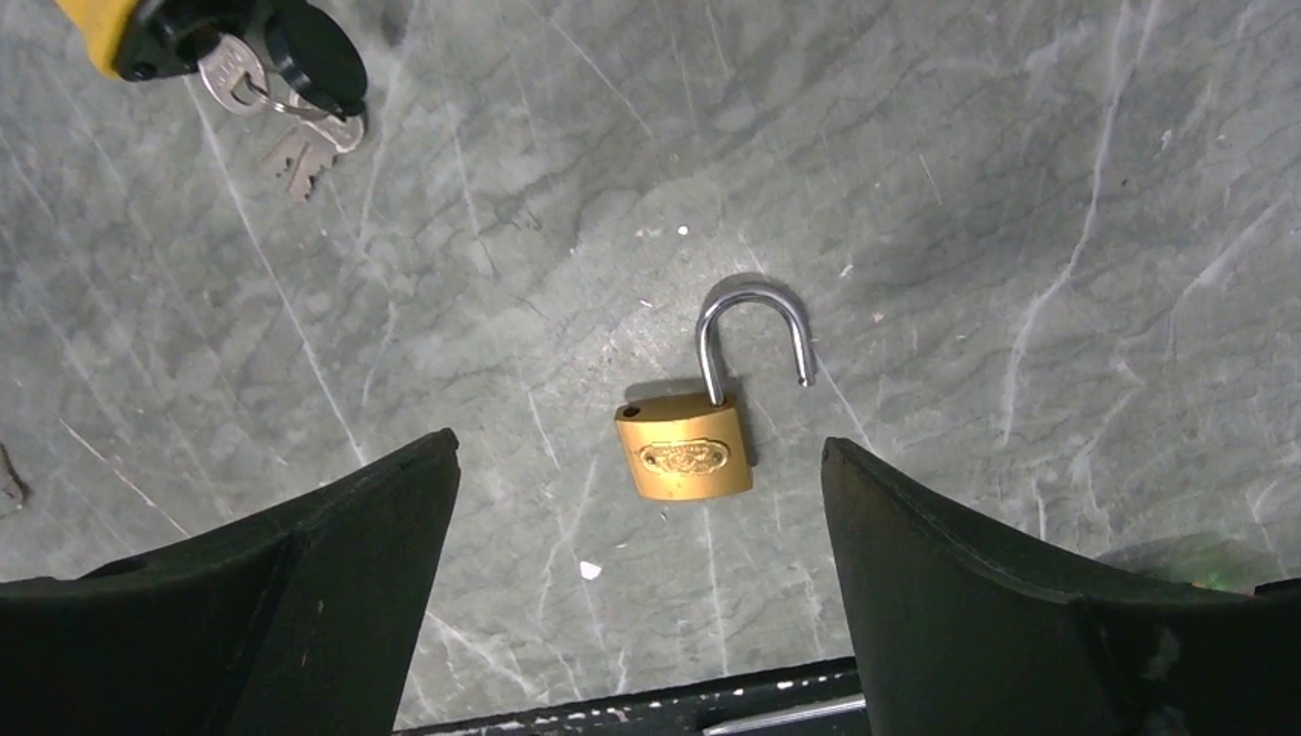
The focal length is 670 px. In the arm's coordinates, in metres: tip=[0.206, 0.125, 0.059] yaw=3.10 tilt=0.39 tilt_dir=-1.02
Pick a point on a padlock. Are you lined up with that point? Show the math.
Padlock: at (680, 430)
Going straight down, the gripper lands at: (684, 339)
Gap right in the image ≈ 0.002 m
Gap up in the image ≈ -0.024 m
Image right, in the arm's axes = (cos(yaw), sin(yaw)) = (cos(3.10), sin(3.10)) = (-0.999, 0.042)
Image up, in the arm's axes = (-sin(yaw), cos(yaw)) = (-0.042, -0.999)
Move = gap right × image right + gap up × image up = 0.002 × (-0.999, 0.042) + (-0.024) × (-0.042, -0.999) = (-0.001, 0.024) m
Goal = tip + move = (0.206, 0.125) + (-0.001, 0.024) = (0.205, 0.149) m
Length of the move = √((-0.001)² + 0.024²) = 0.024 m
Lined up (within 0.02 m)? 0.024 ≥ 0.02, so no
